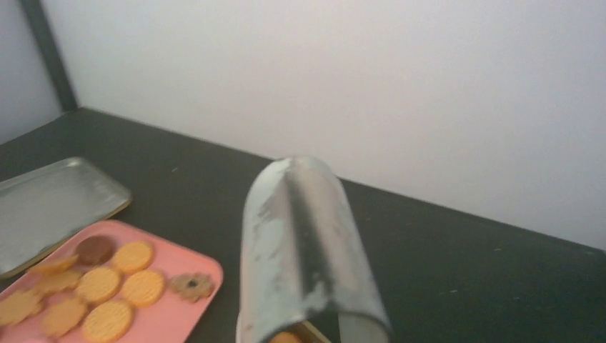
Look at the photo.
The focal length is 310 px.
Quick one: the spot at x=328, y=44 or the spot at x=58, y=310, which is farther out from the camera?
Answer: the spot at x=328, y=44
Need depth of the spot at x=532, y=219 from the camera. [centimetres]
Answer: 56 cm
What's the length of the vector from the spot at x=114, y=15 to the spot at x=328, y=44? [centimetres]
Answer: 42 cm
